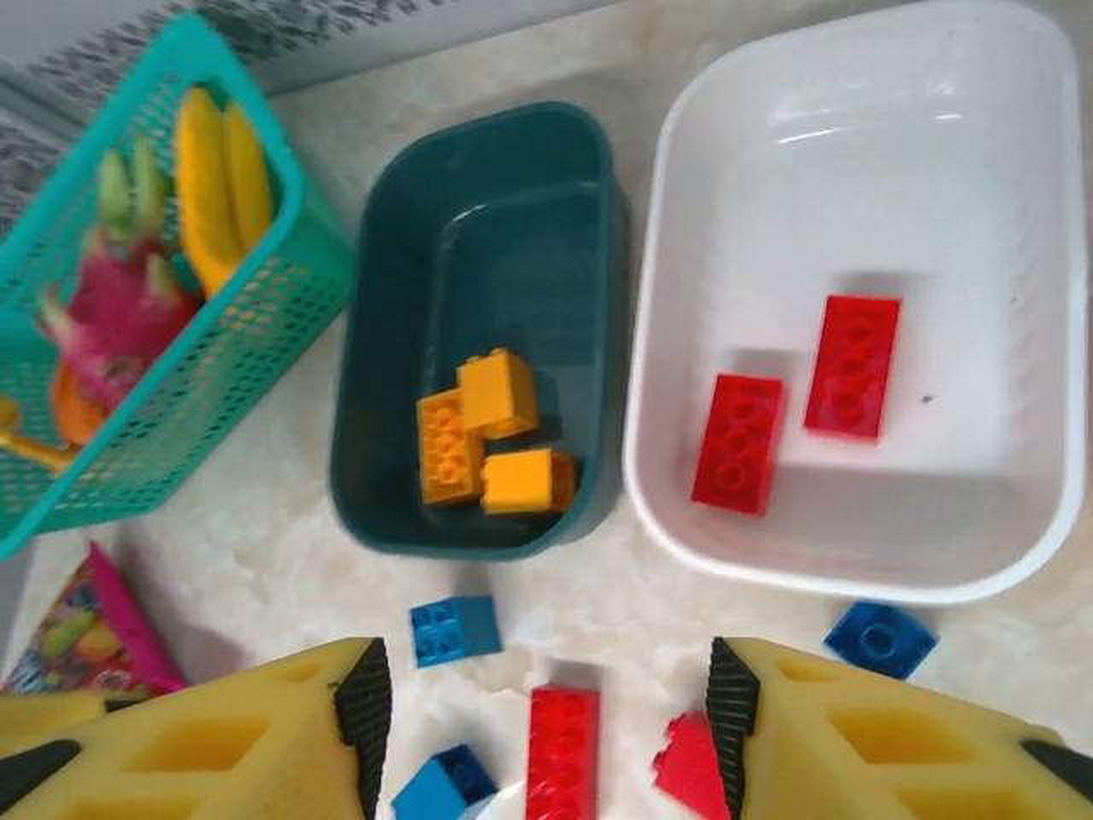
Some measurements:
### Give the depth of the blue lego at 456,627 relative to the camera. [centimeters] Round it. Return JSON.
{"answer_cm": 35}

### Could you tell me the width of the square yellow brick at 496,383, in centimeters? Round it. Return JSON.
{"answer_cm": 4}

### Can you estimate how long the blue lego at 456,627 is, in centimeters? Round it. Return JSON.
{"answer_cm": 5}

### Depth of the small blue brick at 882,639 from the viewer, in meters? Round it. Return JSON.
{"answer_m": 0.28}

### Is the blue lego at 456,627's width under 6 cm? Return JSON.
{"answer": true}

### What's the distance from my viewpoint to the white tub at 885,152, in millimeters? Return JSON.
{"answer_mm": 331}

